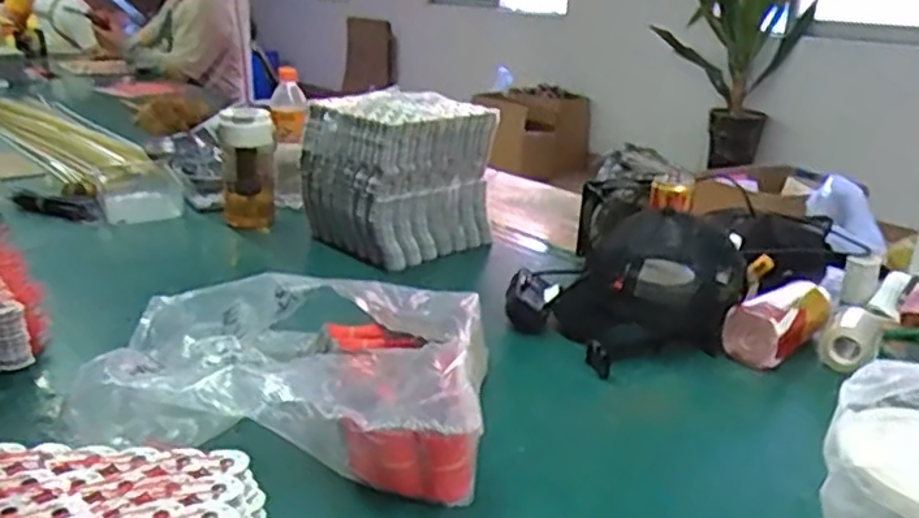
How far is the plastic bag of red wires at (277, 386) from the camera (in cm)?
74.6
